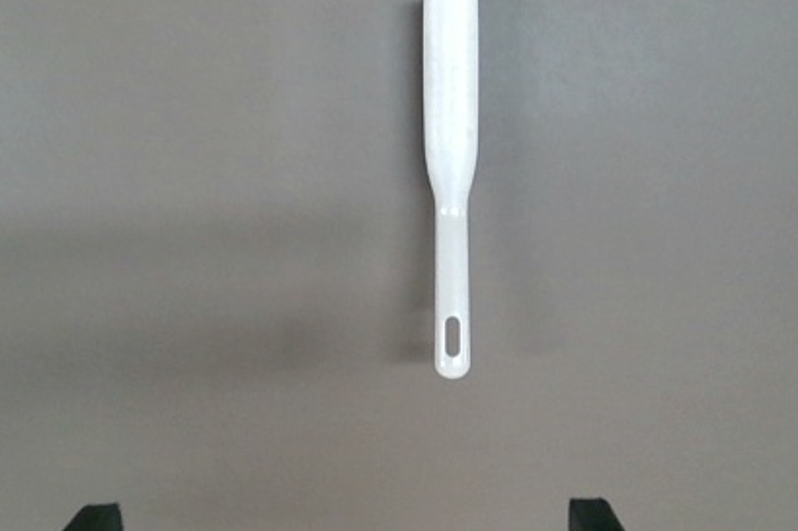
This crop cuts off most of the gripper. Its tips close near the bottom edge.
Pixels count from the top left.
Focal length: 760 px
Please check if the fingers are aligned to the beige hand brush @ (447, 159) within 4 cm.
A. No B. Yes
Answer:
A
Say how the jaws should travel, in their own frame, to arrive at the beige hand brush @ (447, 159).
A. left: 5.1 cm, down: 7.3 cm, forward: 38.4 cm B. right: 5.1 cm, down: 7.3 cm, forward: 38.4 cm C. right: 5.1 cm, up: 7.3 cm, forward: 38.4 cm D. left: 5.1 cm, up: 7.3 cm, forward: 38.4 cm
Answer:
C
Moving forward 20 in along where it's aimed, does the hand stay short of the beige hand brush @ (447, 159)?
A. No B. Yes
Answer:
A
